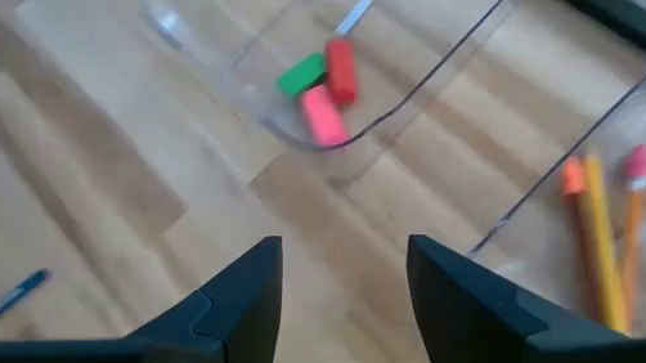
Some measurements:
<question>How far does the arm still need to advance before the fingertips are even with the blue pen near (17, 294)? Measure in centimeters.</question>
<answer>I'd say 17.3 centimeters.</answer>
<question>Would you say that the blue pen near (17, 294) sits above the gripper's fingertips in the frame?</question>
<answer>No.</answer>
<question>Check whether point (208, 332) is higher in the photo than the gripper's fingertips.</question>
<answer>No.</answer>
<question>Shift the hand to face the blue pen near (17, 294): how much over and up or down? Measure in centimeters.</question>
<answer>Needs 23.7 centimeters left and 13.7 centimeters down to point at the blue pen near (17, 294).</answer>
